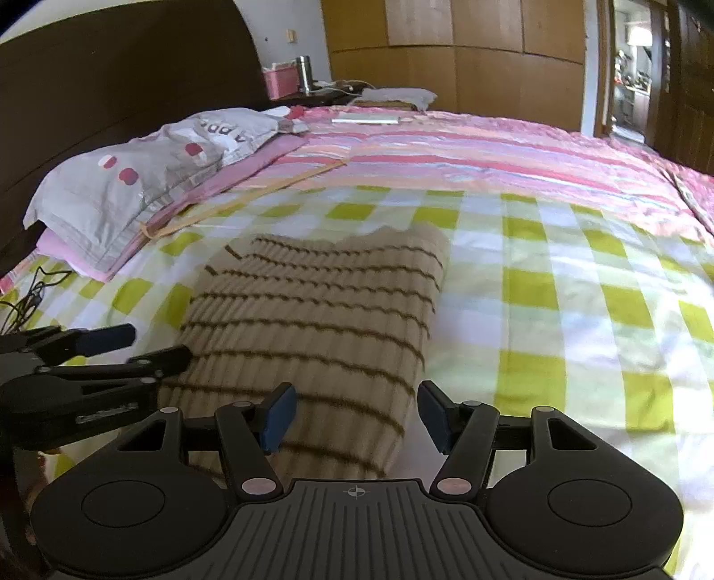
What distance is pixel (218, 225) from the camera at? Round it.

46cm

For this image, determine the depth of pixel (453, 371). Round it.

23cm

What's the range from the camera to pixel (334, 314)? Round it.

22cm

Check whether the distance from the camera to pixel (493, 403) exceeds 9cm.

Yes

